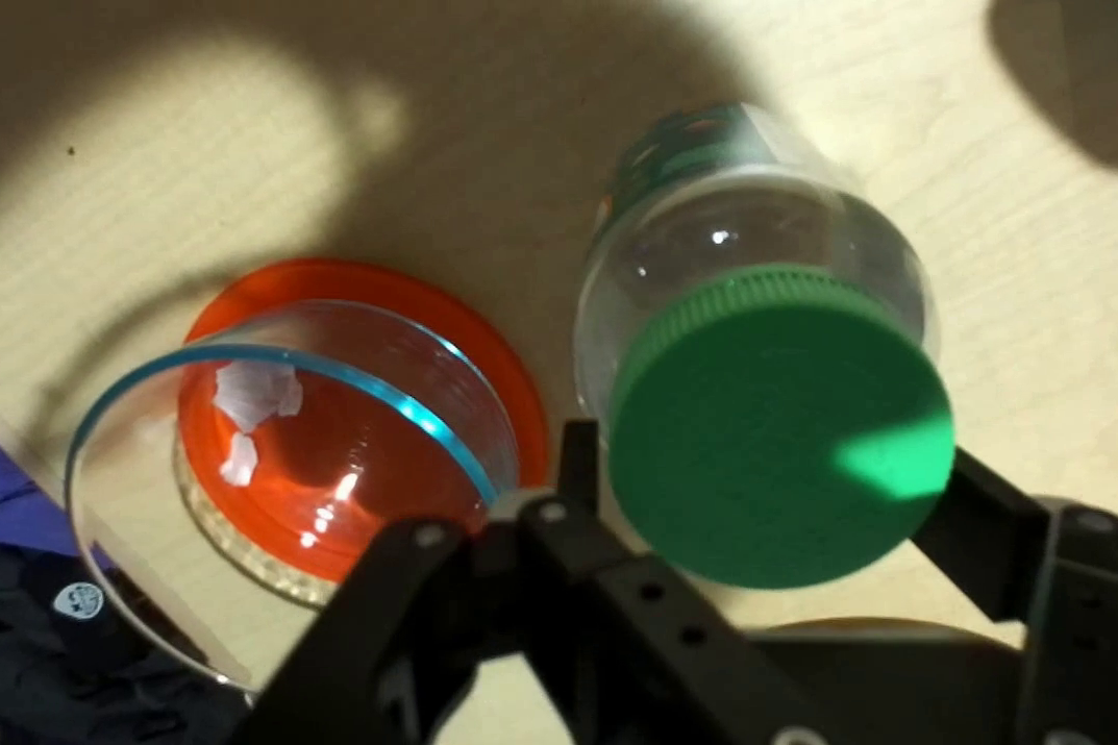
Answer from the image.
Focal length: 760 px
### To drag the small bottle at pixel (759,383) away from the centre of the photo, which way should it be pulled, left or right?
right

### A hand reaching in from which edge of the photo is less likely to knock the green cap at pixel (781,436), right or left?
left

